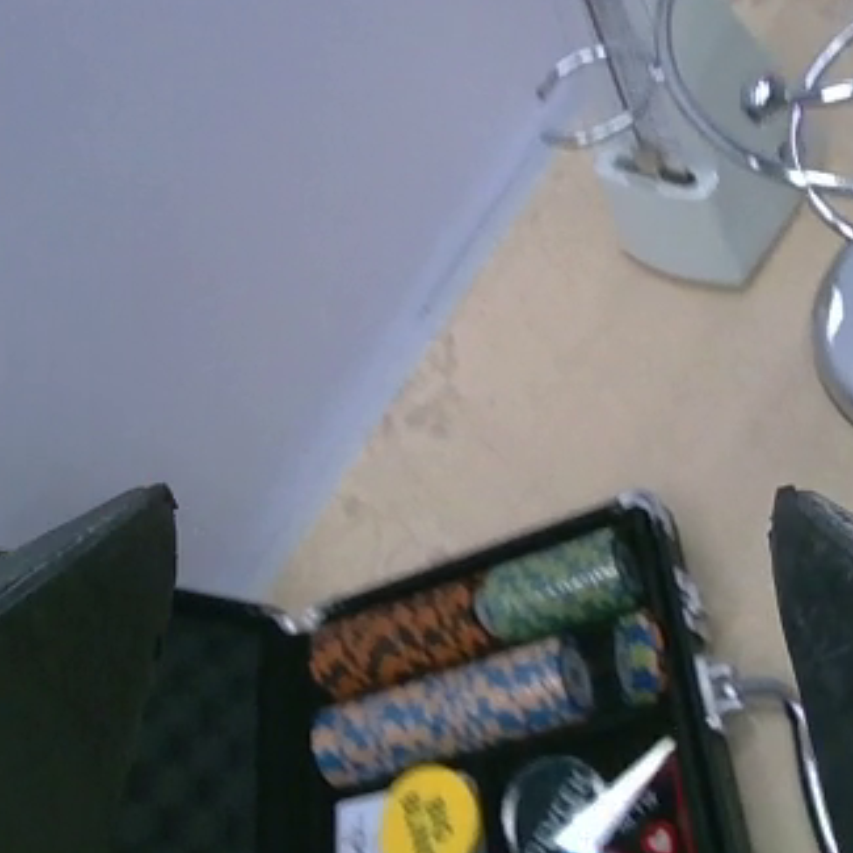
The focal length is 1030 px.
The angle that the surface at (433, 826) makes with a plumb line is 86 deg.
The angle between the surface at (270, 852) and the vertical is 63 deg.
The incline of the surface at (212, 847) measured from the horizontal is 67 deg.
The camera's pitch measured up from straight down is 44 deg.
